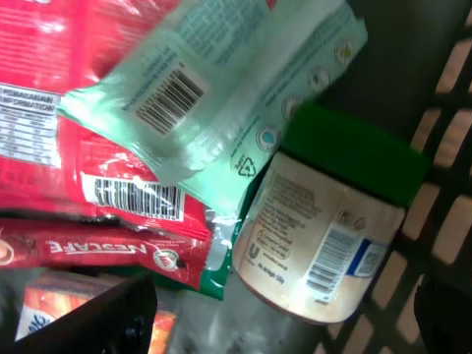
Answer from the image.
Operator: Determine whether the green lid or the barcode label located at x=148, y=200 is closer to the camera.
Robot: green lid
